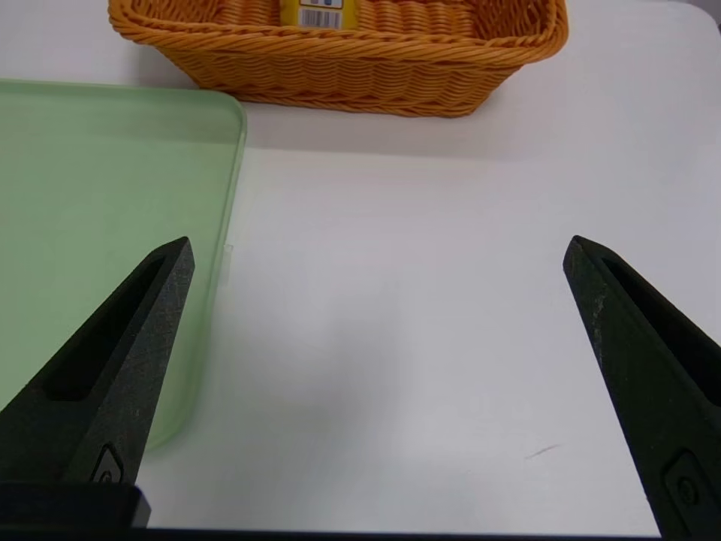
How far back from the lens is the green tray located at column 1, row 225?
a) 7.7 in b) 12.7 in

b)

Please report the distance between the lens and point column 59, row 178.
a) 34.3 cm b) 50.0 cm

a)

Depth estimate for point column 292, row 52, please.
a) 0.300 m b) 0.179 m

a)

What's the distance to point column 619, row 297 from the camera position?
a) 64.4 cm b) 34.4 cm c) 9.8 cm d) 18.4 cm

c)

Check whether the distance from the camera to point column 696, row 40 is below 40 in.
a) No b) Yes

b)

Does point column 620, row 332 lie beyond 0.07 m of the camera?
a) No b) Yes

b)

